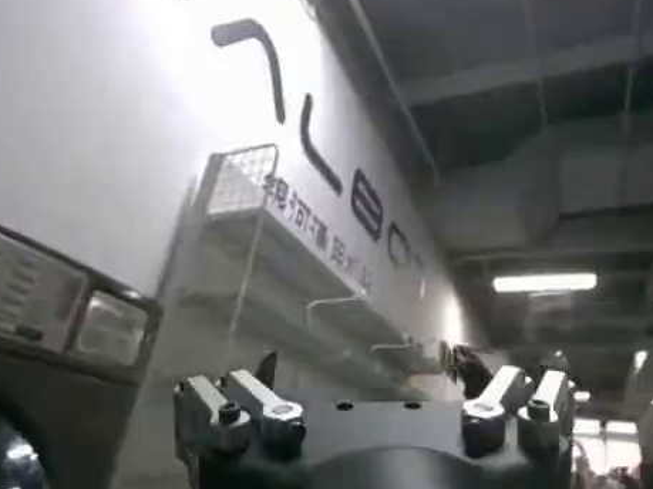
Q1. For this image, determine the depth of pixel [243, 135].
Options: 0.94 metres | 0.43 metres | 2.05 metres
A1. 2.05 metres

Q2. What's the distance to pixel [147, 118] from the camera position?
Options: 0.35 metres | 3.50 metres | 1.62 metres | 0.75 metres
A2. 1.62 metres

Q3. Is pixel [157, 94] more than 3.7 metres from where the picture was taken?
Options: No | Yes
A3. No

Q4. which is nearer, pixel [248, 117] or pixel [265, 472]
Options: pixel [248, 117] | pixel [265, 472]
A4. pixel [265, 472]

